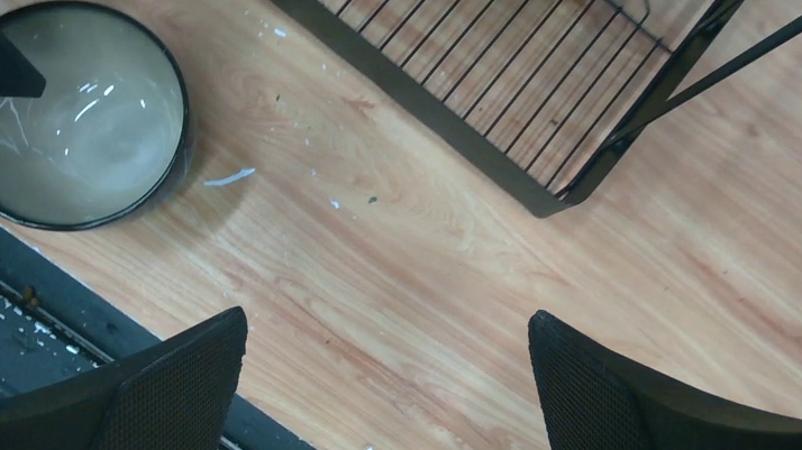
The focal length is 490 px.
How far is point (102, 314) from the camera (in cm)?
31.0
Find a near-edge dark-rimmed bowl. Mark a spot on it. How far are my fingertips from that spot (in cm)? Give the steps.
Where the fingertips would meet: at (386, 320), depth ≈ 14.9 cm
Near-edge dark-rimmed bowl: at (170, 168), depth ≈ 25.4 cm
Ahead = object depth - fingertip depth = 25.4 - 14.9 = 10.5 cm
Right of the fingertips ≈ -11.9 cm
Down from the fingertips ≈ -6.6 cm
Total distance = √(ahead² + right² + down²) = √(10.5² + (-11.9)² + (-6.6)²) = 17.2 cm
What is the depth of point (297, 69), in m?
0.331
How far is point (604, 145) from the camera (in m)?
0.299
